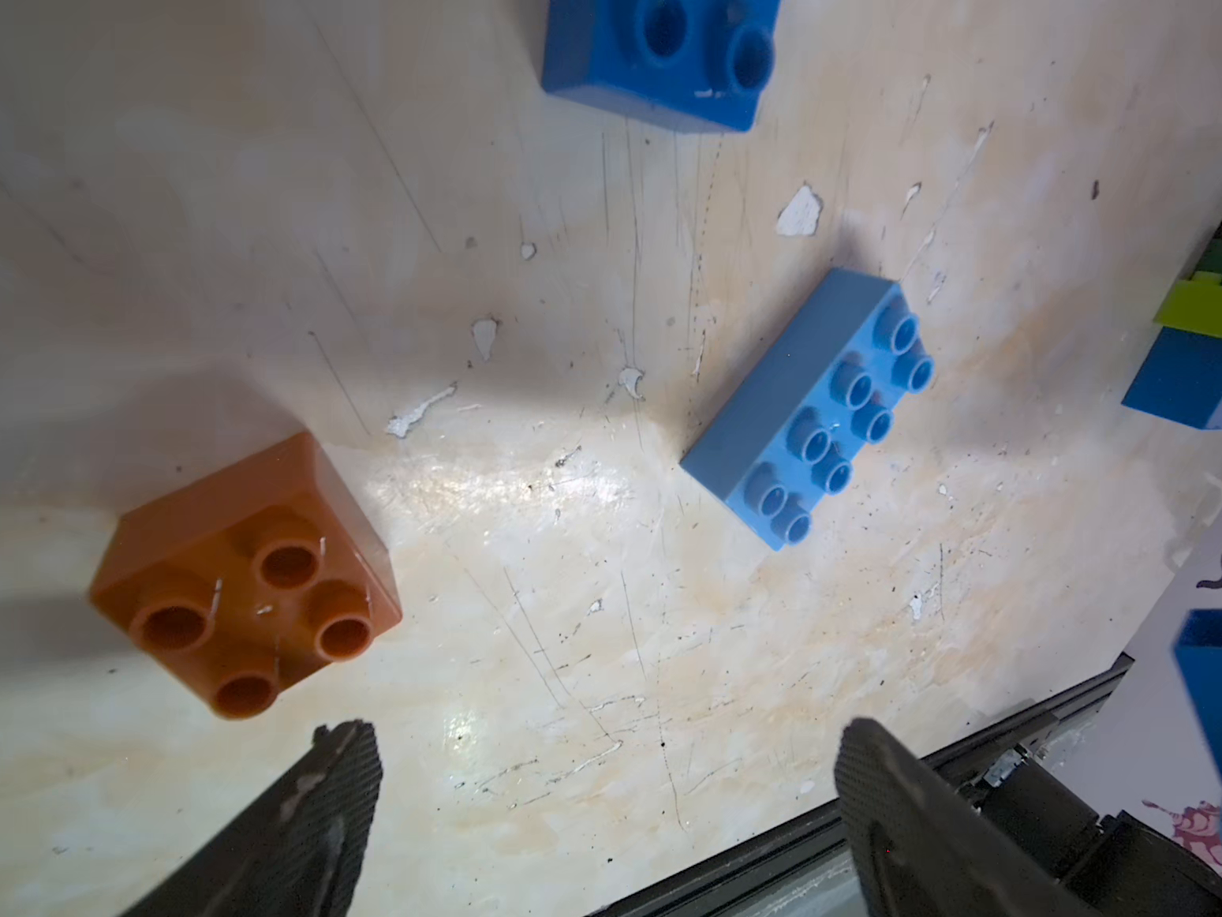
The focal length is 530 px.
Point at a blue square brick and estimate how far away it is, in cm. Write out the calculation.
Pixel: (828, 383)
Edges: (732, 509), (903, 298)
Size in pixels = sqrt((903 - 732)^2 + (509 - 298)^2) = 272 px
Real size: about 6.2 cm
Depth = focal length * real size / size in pixels = 530 * 6.2 / 272 = 12.1 cm
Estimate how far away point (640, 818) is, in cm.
21.0
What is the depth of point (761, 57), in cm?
8.2
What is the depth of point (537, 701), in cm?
15.3
